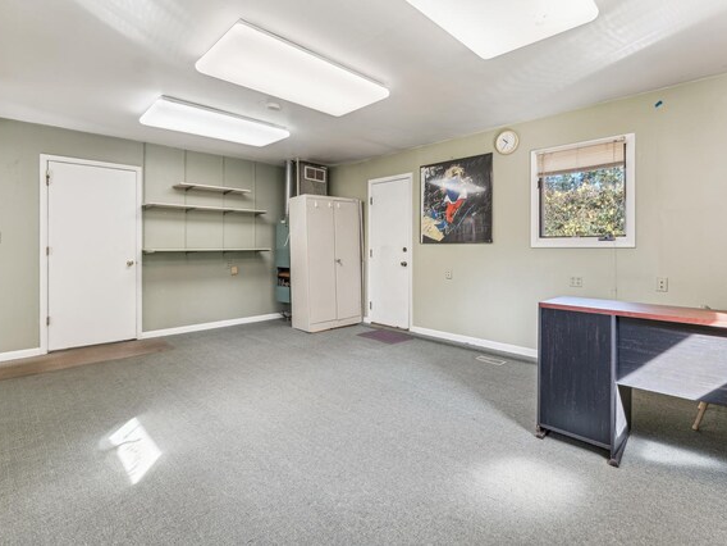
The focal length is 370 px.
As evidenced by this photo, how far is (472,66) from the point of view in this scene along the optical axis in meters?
2.85

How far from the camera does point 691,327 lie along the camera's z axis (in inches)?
72.9

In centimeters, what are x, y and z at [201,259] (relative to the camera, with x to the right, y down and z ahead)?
(-239, -20, 558)

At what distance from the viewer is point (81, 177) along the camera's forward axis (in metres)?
4.54

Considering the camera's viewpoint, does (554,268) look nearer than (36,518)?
No

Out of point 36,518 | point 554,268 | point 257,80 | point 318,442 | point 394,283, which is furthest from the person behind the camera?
point 394,283

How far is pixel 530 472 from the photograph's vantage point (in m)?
1.99

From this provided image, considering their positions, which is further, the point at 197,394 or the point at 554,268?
the point at 554,268

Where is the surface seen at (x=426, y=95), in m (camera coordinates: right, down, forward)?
(0.58, -1.63, 3.42)

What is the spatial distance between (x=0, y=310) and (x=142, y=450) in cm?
324

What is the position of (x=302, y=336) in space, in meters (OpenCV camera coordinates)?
(-0.82, 0.86, 5.10)

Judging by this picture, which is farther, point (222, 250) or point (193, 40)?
point (222, 250)

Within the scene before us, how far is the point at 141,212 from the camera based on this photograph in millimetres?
4993

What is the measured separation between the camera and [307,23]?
233 centimetres

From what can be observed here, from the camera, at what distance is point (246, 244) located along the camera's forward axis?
19.7ft

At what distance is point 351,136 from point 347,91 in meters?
1.62

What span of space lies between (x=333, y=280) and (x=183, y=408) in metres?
3.04

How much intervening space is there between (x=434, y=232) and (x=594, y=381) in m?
3.09

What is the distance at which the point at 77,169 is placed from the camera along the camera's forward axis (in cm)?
451

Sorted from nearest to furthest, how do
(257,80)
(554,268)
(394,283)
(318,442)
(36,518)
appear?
1. (36,518)
2. (318,442)
3. (257,80)
4. (554,268)
5. (394,283)

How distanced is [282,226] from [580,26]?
15.0ft

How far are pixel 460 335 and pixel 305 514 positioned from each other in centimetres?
339

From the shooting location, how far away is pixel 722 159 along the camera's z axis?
294cm
